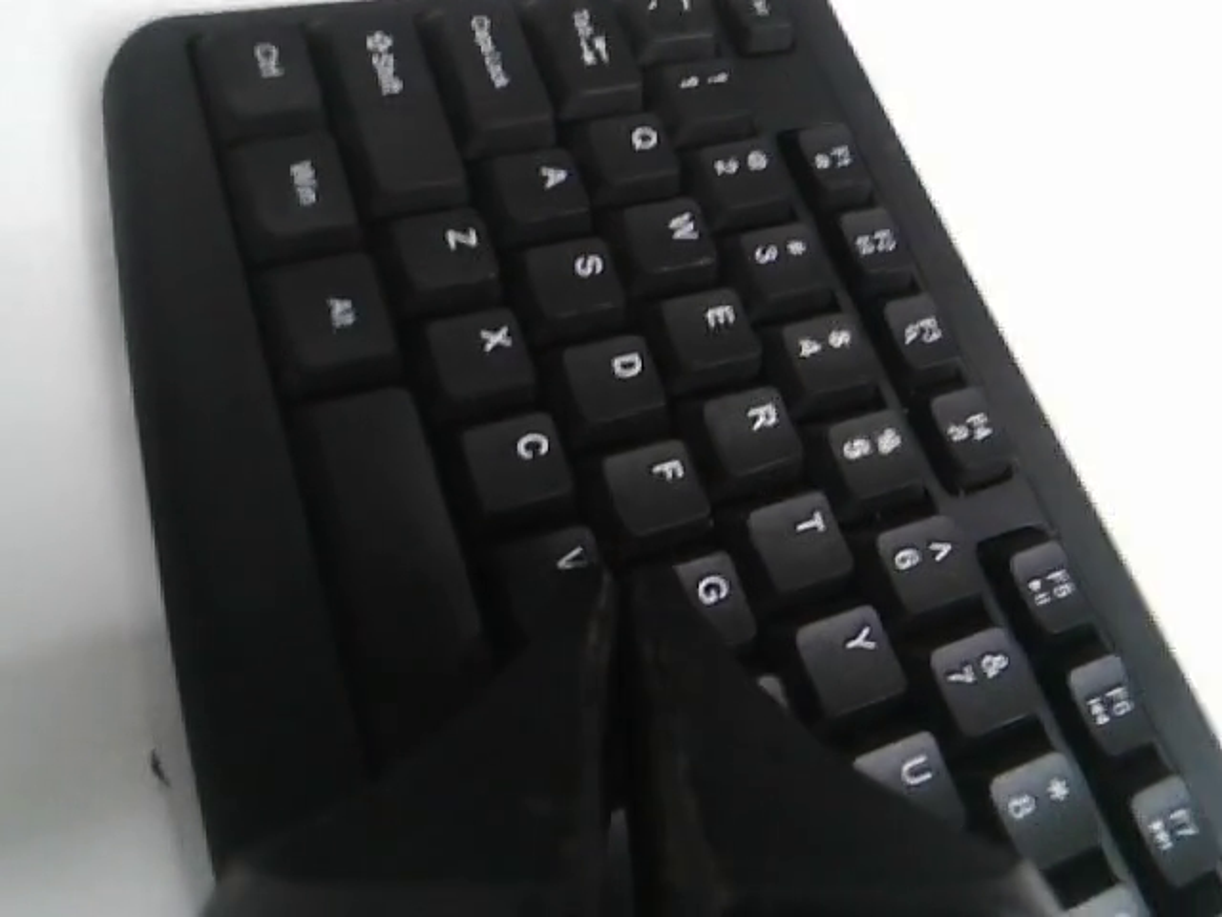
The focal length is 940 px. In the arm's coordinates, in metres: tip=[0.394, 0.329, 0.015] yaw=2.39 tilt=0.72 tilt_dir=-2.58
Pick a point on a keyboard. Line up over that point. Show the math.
Keyboard: at (382, 478)
Spot straight below the gripper: (600, 688)
Error right in the picture ≈ -0.032 m
Error up in the picture ≈ 0.028 m
Picture right, in the arm's axes = (cos(yaw), sin(yaw)) = (cos(2.39), sin(2.39)) = (-0.731, 0.683)
Picture up, in the arm's axes = (-sin(yaw), cos(yaw)) = (-0.683, -0.731)
Move = error right · picture right + error up · picture up = -0.032 · (-0.731, 0.683) + 0.028 · (-0.683, -0.731) = (0.004, -0.042) m
Target = tip + move = (0.394, 0.329) + (0.004, -0.042) = (0.398, 0.287) m
Length of the move = √(0.004² + (-0.042)²) = 0.042 m
Already lined up (within 0.02 m)? 0.042 ≥ 0.02, so no
